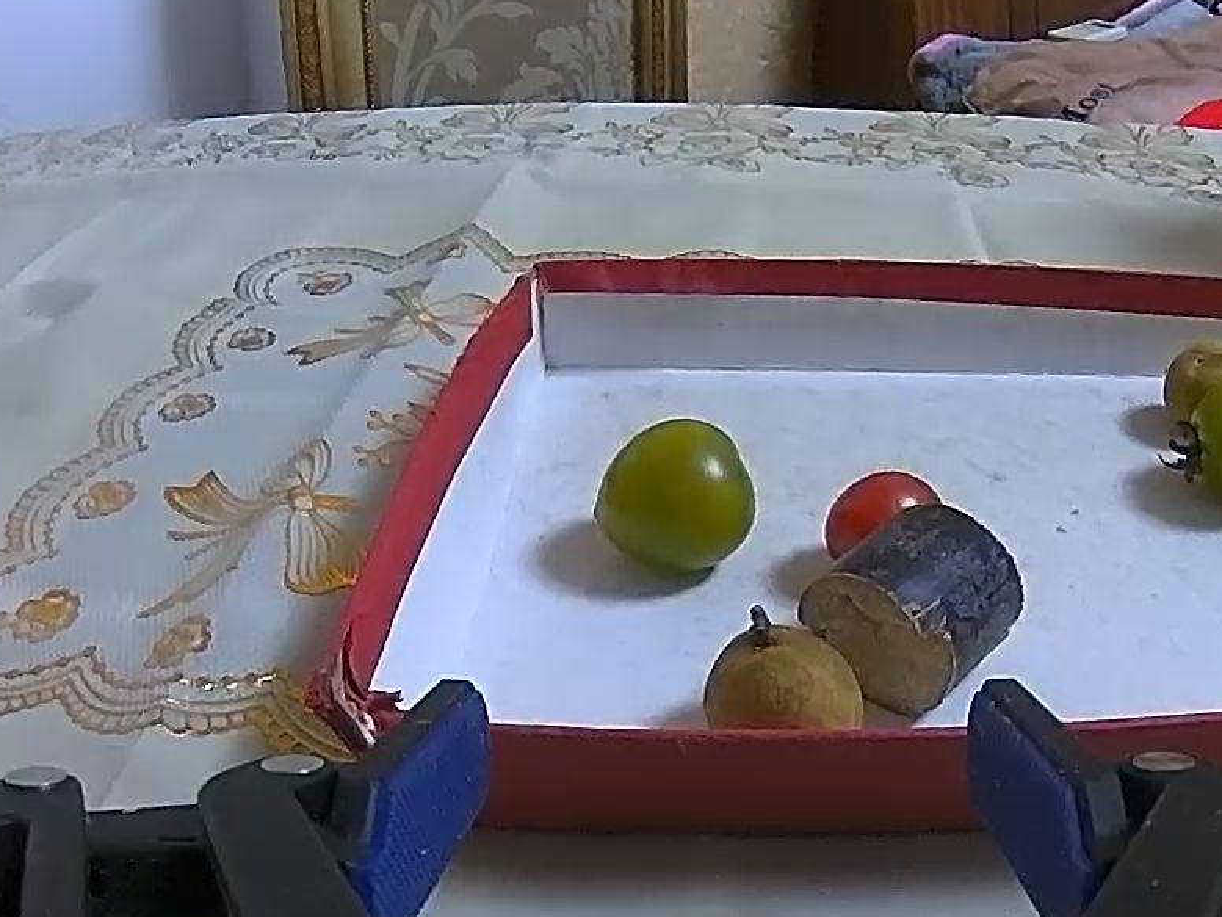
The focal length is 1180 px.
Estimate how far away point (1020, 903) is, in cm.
18.6
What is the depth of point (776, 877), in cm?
19.2
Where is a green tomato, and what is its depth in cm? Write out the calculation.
Position in the image: (676, 507)
Edge pixels: (612, 461), (750, 530)
Size in pixels = √((750 - 612)² + (530 - 461)²) = 154 px
Real size ≈ 3.4 cm
Distance from the camera = focal length × real size / size in pixels = 1180 × 3.4 / 154 = 26.1 cm
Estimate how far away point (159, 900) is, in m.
0.086
